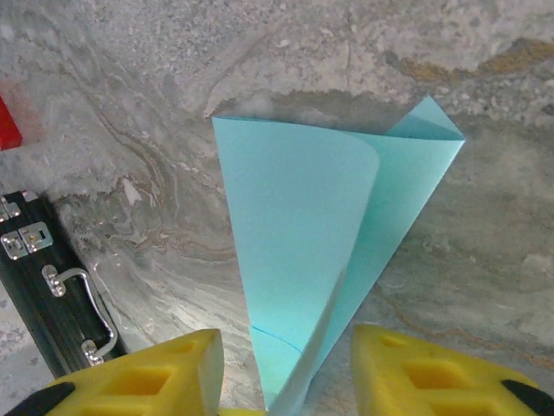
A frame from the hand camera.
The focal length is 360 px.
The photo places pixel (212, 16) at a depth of 11.9 centimeters.
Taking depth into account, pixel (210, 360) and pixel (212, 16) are 10.6 centimeters apart.
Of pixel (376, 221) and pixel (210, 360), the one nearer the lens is pixel (210, 360).
